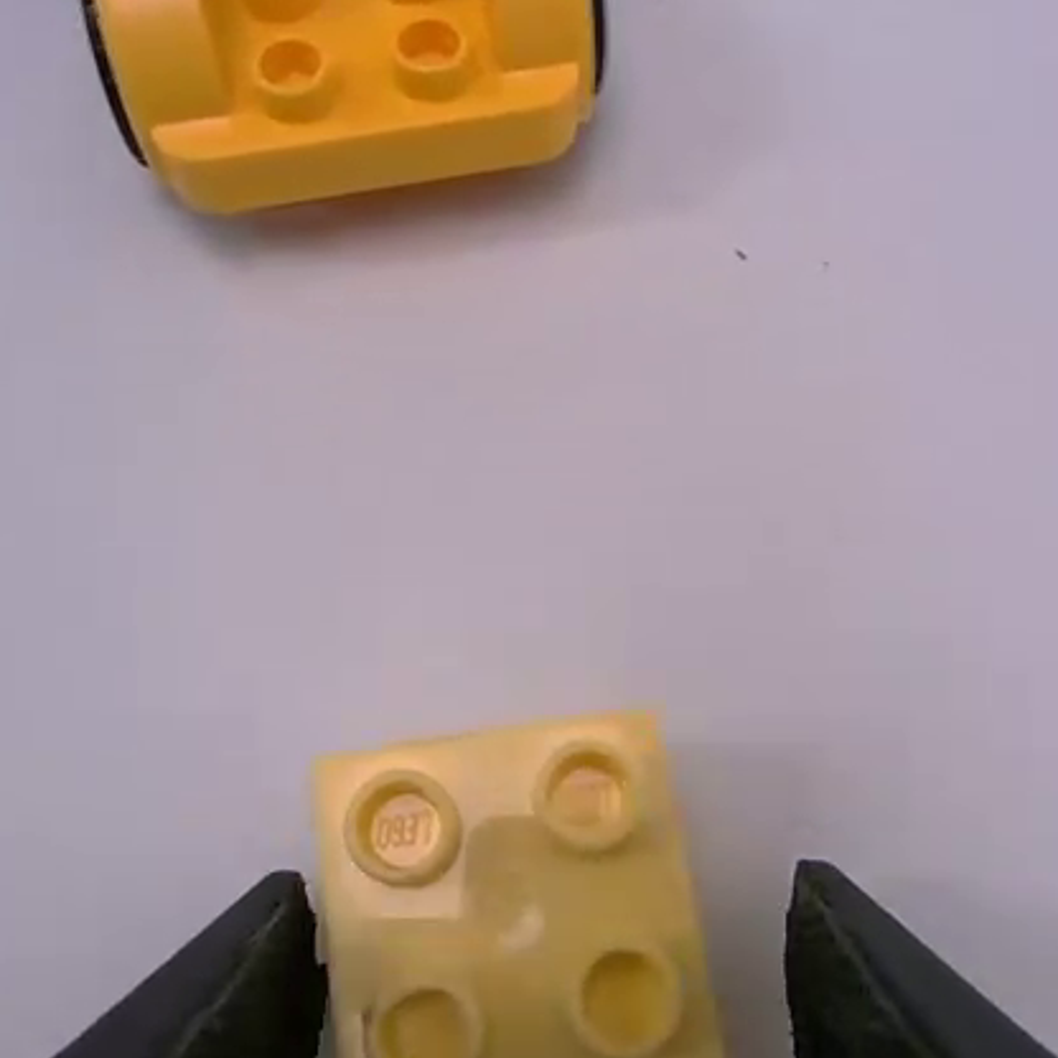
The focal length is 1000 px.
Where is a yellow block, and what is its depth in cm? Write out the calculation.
Position in the image: (520, 972)
Edge pixels: (331, 974), (697, 931)
Span in the image = √((697 - 331)² + (974 - 931)²) = 369 px
Actual span ≈ 3.2 cm
Depth = focal length · actual span / span in the image = 1000 · 3.2 / 369 = 8.7 cm
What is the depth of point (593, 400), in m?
0.125
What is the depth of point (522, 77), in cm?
11.7
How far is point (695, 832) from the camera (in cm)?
10.6
